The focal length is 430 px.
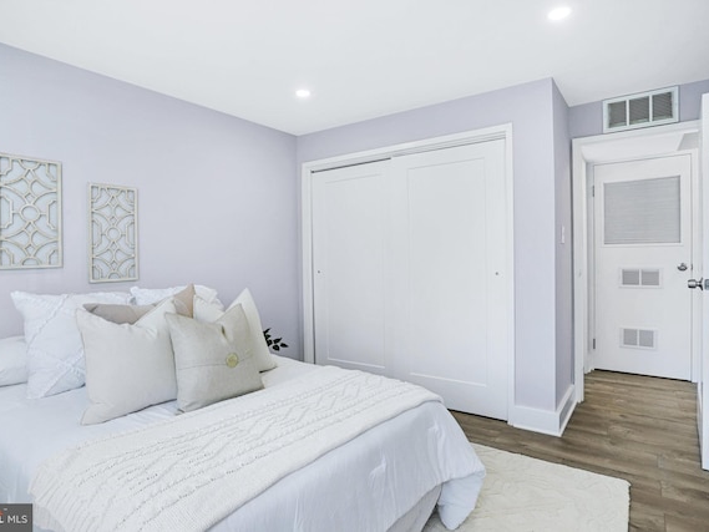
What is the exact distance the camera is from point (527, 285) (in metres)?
3.07

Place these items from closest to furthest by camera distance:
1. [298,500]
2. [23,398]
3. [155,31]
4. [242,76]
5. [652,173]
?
[298,500], [23,398], [155,31], [242,76], [652,173]

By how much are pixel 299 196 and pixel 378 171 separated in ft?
2.89

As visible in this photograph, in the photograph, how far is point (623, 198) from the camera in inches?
176

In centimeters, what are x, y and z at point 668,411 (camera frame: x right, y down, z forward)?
(246, 114, 341)

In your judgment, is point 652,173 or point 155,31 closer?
point 155,31

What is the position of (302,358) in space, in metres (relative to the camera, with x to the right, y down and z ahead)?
(-0.53, 0.93, 4.30)

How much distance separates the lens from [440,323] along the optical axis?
11.5ft

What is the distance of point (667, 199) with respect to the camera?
168 inches

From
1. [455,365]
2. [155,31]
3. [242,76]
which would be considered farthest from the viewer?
[455,365]

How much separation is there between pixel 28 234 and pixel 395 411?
7.46ft

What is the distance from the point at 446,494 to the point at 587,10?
2428 millimetres

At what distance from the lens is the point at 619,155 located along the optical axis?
4.32 m

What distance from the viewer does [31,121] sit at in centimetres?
243

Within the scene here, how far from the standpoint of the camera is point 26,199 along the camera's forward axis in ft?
7.89

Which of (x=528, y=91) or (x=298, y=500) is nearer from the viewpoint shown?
(x=298, y=500)

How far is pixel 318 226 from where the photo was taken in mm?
4192

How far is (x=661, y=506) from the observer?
213 centimetres

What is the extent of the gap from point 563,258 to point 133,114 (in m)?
3.27

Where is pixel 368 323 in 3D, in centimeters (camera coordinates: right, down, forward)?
(12, 53, 392)

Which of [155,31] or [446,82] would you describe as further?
[446,82]

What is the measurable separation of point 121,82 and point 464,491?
3.17 metres

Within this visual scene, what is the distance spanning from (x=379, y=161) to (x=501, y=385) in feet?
6.93
